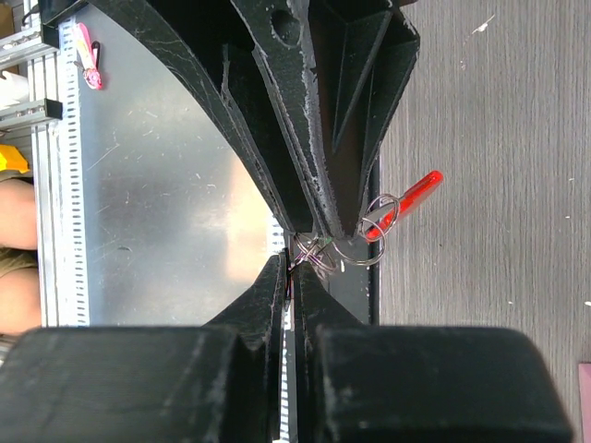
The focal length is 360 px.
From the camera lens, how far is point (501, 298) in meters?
0.353

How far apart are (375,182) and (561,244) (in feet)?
0.603

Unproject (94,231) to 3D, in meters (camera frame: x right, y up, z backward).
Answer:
(-0.324, -0.016, -0.575)

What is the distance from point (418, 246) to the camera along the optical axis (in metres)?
0.382

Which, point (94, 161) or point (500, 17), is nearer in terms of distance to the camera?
point (500, 17)

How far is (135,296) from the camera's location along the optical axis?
1.794 ft

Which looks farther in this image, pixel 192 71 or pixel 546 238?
pixel 546 238

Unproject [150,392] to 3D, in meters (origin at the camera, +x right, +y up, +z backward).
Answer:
(-0.012, -0.015, -0.031)

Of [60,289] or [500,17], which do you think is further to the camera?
[60,289]

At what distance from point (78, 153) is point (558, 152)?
645mm

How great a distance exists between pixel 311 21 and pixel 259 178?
57 mm

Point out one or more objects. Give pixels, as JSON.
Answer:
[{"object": "red fob", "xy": [406, 198]}]

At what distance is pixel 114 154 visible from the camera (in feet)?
1.795

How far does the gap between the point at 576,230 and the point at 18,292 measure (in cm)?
87.8

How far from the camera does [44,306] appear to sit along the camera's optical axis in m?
0.640

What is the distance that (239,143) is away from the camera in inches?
5.20

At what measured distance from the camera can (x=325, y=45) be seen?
0.113 meters

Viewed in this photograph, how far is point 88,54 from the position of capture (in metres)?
0.544
